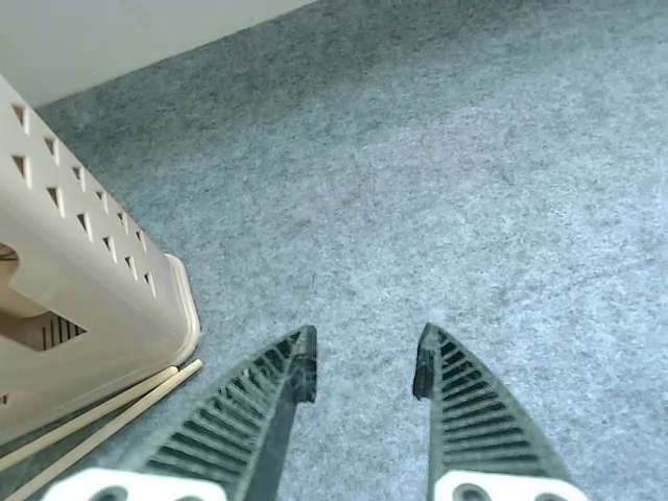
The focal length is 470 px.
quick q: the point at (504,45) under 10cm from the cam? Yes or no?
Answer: No
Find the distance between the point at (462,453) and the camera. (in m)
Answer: Roughly 0.09m
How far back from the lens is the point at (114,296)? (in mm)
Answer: Roughly 191mm
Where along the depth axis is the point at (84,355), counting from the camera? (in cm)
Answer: Roughly 21cm
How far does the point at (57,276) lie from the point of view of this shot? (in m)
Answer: Roughly 0.17m
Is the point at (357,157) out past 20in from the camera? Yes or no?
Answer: No
